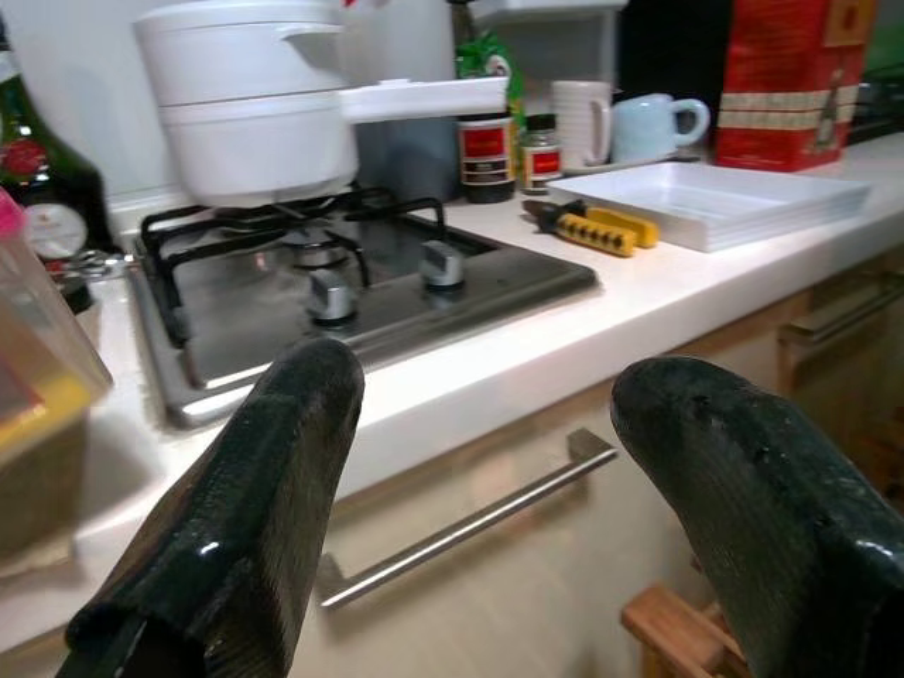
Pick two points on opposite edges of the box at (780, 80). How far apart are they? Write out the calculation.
Real size ≈ 15.1 cm
Endpoints: (727, 73), (856, 91)
Size in the image = √((856 - 727)² + (91 - 73)²) = 130 px
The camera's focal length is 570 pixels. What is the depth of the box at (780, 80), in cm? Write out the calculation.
Distance from the camera = focal length × real size / size in the image = 570 × 15.1 / 130 = 66.2 cm
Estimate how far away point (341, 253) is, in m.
0.46
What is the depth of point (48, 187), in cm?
54.4
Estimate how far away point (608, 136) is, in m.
0.72
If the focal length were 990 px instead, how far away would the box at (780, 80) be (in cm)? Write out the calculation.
Distance from the camera = focal length × real size / size in the image = 990 × 15.1 / 130 = 115.0 cm
